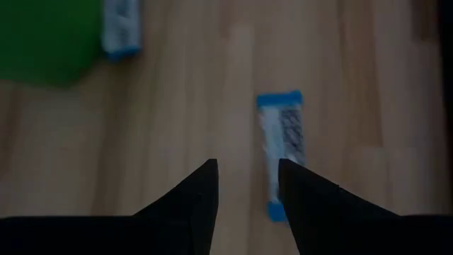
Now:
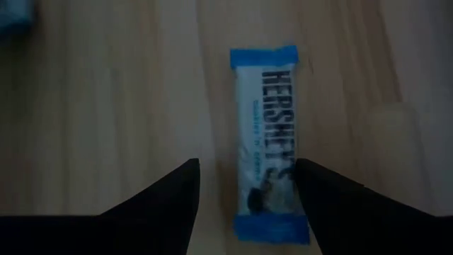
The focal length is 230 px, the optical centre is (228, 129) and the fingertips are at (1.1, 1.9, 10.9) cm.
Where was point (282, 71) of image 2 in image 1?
[292, 109]
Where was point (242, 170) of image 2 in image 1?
[271, 175]
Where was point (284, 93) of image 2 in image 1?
[295, 124]
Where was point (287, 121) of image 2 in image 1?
[298, 141]
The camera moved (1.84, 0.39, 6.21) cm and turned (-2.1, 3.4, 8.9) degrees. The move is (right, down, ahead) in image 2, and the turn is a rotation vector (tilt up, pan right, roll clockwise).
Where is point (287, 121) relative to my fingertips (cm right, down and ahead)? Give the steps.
In image 1: (298, 141)
Lens distortion: small
With the camera's turn undone = (298, 141) rotated by (2.1, -3.4, -8.9) degrees = (284, 123)
Shift in x = 284 - 287 = -3 px, too small to triangulate
Estimated depth ≈ 10.8 cm
Right of the camera = (x - centre x) × depth / focal length = (287 - 228) × 10.8 / 230 = 2.8 cm
Down from the camera = (y - centre y) × depth / focal length = (121 - 129) × 10.8 / 230 = -0.4 cm
From the fingertips = (right, down, depth) - fingertips = (2.8, -0.4, 10.8) - (1.1, 1.9, 10.9) = (1.7, -2.3, -0.1) cm
Would closing now pinch that exact spot? no
